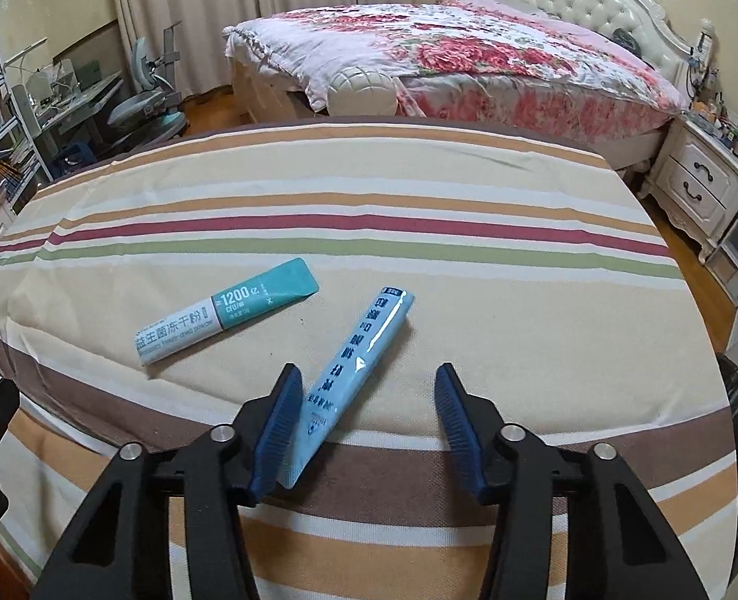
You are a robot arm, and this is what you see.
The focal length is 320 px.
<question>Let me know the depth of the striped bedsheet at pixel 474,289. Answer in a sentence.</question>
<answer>The camera is 14.9 centimeters from the striped bedsheet at pixel 474,289.</answer>
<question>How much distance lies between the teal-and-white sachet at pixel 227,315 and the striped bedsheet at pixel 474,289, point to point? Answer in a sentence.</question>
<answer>It comes to 11.5 centimeters.</answer>
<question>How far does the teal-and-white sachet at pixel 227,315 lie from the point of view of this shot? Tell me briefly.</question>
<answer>Around 13.7 centimeters.</answer>
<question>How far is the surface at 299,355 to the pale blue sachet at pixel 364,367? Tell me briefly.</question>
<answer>3.2 centimeters</answer>
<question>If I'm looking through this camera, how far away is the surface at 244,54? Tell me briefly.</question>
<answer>Depth: 83.9 centimeters.</answer>
